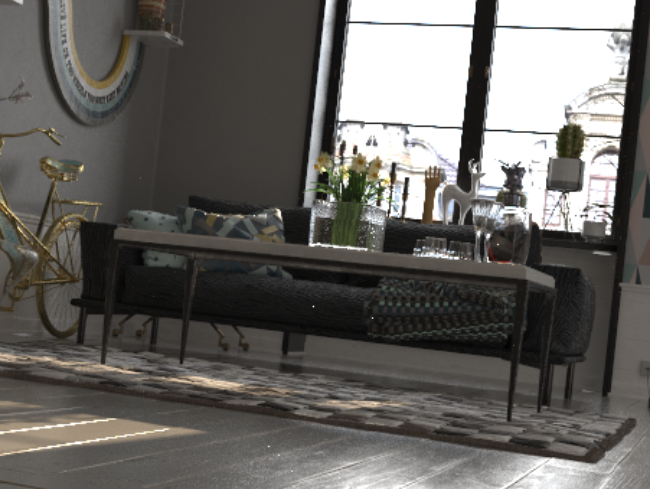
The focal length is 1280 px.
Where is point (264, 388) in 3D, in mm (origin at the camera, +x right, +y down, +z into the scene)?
(-198, 469, 4137)

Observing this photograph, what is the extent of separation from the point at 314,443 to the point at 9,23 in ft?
12.1

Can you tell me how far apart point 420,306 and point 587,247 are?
1832 mm

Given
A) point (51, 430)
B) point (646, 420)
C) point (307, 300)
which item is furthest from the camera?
point (307, 300)

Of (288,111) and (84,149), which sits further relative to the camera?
(288,111)

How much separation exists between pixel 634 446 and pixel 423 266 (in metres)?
0.85

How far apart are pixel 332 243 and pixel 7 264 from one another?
1.43 m

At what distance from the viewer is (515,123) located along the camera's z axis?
38.3m

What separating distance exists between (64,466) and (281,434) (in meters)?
0.96

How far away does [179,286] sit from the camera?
18.7 ft

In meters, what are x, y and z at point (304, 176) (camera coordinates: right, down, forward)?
(-0.12, -0.39, 7.33)

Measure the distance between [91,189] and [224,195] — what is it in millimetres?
901

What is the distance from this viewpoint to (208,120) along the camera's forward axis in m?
7.58

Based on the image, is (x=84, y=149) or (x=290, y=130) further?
(x=290, y=130)

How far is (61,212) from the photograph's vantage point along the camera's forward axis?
20.3 feet

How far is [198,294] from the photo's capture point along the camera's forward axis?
566 cm

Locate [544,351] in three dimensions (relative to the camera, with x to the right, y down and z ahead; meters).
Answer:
(0.79, 0.39, 4.66)

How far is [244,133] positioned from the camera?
750 centimetres

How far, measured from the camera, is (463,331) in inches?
207

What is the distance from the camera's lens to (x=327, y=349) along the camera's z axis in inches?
297

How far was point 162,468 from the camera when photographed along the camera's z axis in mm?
2286

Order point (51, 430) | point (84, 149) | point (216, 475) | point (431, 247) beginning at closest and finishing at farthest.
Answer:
point (216, 475)
point (51, 430)
point (431, 247)
point (84, 149)
